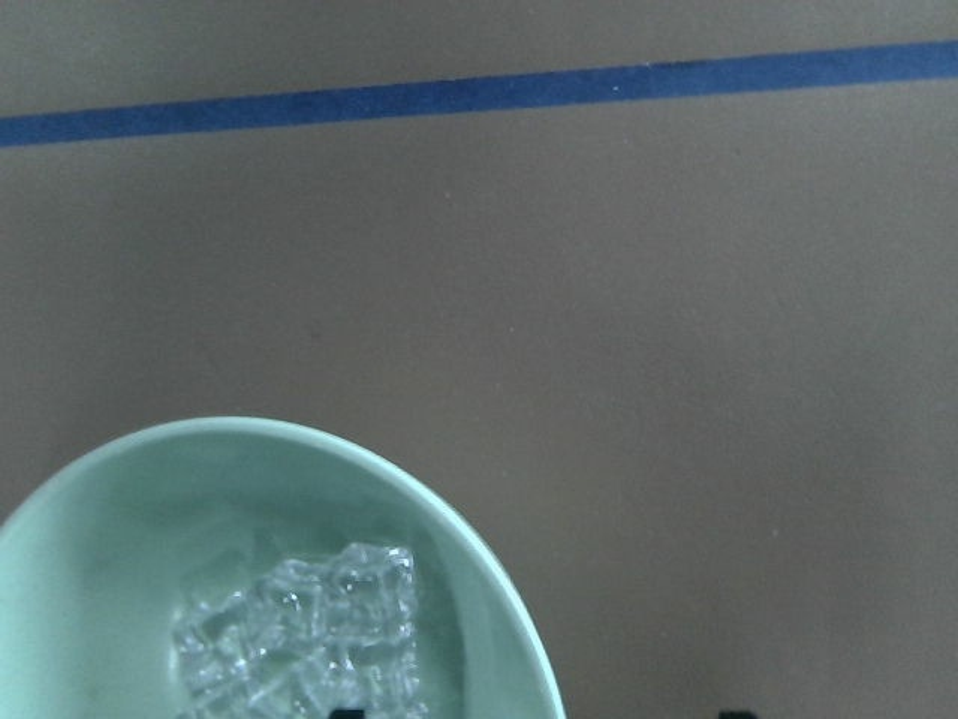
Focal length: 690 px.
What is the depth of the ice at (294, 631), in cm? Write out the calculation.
Physical span: about 6.5 cm
Edges: (174, 631), (415, 631)
Span in the image = 415 - 174 = 241 px
Depth = focal length * physical span / span in the image = 690 * 6.5 / 241 = 18.6 cm
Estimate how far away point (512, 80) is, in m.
0.195
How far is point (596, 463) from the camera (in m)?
0.183
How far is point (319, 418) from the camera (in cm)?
19.6
